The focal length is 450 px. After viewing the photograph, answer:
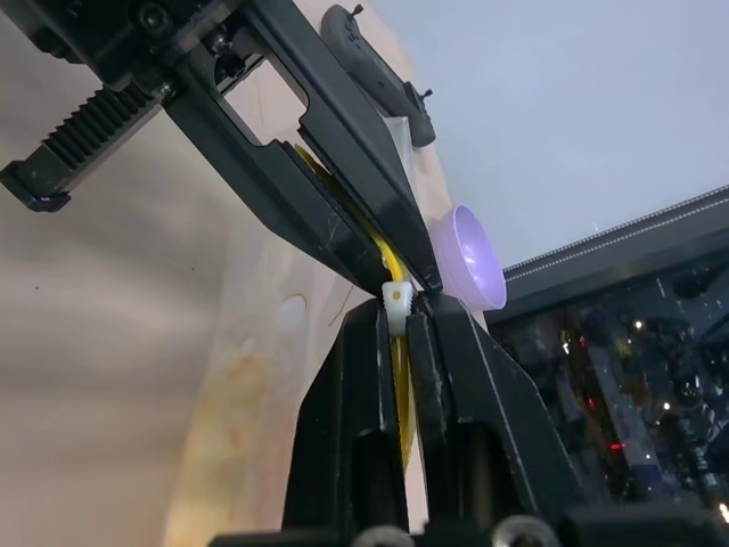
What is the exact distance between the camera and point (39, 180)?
11.7 cm

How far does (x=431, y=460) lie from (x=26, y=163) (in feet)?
0.403

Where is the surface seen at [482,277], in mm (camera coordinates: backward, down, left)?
(-503, 4, -140)

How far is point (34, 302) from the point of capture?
0.170 metres

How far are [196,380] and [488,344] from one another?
181mm

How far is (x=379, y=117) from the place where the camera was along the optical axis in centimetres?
10.6

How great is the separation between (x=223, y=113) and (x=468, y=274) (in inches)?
14.39

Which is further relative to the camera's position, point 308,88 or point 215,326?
point 215,326

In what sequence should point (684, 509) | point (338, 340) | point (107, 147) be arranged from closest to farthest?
point (684, 509)
point (338, 340)
point (107, 147)

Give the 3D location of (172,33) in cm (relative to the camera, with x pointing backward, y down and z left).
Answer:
(-9.4, -5.0, 3.8)

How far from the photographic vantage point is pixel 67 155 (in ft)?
0.383

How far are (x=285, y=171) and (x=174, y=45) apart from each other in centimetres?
3.5

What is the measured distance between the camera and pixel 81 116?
0.378 ft

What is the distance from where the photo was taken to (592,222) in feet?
2.193

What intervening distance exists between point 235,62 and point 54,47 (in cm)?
4.3

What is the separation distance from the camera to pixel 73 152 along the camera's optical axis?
11.7 cm

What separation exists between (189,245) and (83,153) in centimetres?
12.2

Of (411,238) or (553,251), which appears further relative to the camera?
(553,251)

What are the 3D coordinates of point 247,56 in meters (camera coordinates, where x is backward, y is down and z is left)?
(-0.109, -0.052, 0.026)

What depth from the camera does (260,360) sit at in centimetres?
25.3

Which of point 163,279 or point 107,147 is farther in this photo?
point 163,279

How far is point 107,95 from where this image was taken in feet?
0.372

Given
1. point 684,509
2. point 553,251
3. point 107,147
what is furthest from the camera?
point 553,251
